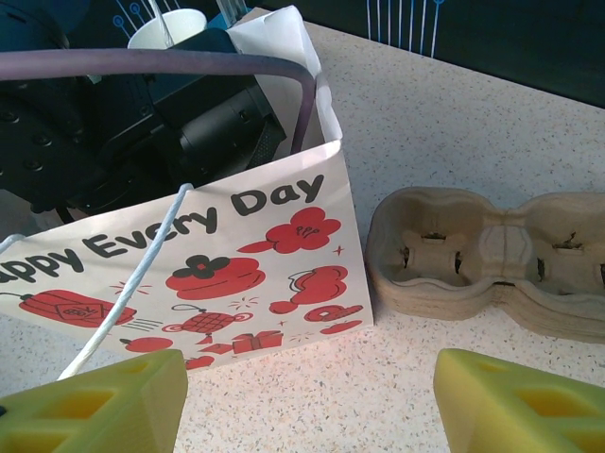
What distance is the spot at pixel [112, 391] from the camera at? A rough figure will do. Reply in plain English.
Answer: Somewhere near 3 inches.
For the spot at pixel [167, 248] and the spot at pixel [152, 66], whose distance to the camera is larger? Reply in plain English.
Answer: Probably the spot at pixel [167, 248].
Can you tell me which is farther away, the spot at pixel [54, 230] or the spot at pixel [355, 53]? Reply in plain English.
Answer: The spot at pixel [355, 53], I'd say.
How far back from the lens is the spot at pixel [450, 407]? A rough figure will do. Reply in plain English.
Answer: I'd estimate 3 inches.
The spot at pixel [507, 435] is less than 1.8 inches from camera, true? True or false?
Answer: false
